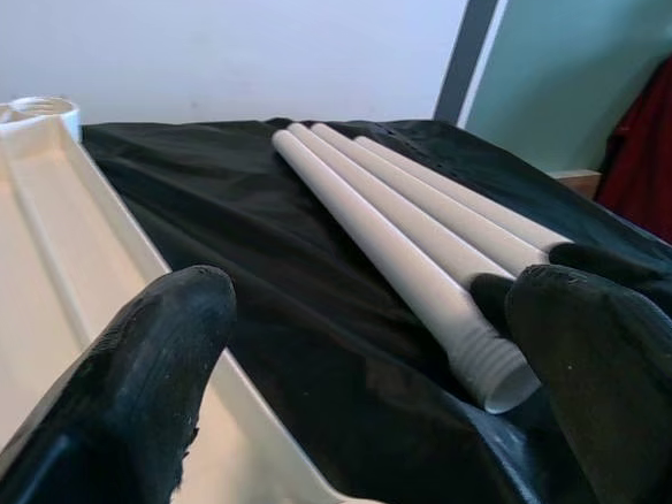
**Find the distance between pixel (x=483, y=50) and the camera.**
86.3 cm

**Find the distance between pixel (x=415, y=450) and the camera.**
22.0 cm

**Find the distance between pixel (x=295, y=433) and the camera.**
22.0 cm

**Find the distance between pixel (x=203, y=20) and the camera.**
58.5 cm

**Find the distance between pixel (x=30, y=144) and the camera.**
38.7 cm

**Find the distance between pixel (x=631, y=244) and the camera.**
49.8 cm

